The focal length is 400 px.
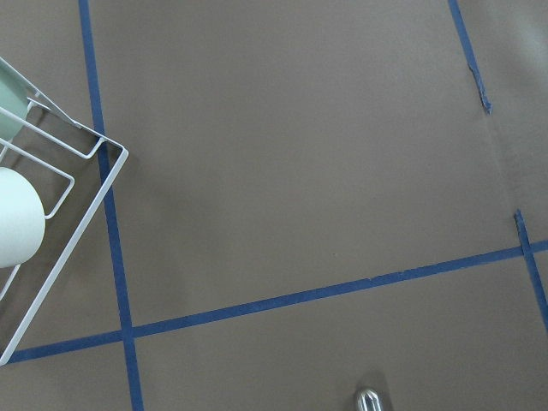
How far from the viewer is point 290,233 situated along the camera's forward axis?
1.292 feet

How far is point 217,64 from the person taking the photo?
1.372 feet

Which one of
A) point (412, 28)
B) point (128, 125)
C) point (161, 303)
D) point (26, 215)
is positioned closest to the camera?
point (26, 215)

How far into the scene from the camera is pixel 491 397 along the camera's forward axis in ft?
1.241

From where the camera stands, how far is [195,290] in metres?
0.379

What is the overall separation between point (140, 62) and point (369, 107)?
0.243 metres

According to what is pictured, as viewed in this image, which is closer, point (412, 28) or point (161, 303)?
point (161, 303)

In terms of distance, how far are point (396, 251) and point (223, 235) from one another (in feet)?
0.562

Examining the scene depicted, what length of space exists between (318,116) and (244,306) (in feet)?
0.675

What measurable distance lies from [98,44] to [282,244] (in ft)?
0.926

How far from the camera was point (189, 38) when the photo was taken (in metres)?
0.421

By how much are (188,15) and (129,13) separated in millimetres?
62

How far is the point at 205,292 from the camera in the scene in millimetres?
380

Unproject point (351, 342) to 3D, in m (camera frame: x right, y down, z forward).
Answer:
(0.073, 0.129, 0.380)

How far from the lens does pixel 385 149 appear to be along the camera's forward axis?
0.414 m

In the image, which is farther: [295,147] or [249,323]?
[295,147]

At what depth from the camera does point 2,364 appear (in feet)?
1.167

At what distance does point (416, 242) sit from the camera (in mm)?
399

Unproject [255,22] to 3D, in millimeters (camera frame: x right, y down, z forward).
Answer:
(-20, -199, 429)

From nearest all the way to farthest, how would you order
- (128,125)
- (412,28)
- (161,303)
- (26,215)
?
1. (26,215)
2. (161,303)
3. (128,125)
4. (412,28)

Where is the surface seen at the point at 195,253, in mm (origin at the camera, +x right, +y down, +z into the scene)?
(-76, 44, 385)

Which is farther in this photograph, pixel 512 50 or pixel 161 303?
pixel 512 50

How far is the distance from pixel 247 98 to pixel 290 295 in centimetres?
20.6
